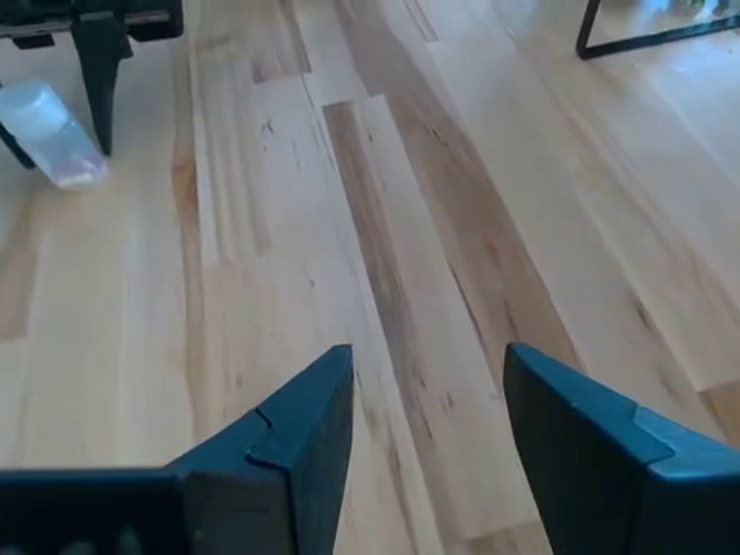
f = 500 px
<question>How much does the wrist need to advance for the fingertips to be even with the pale white-capped bottle? Reply in plain English.</question>
<answer>Projected onto the approach axis, the distance from the fingertips to the pale white-capped bottle comes to 183 mm.</answer>
<question>To center the pale white-capped bottle on the gripper's axis, what sideways and vertical motion is required? Reply in plain English.</question>
<answer>The horizontal and vertical correction to target the pale white-capped bottle is 202 mm left and 44 mm up.</answer>
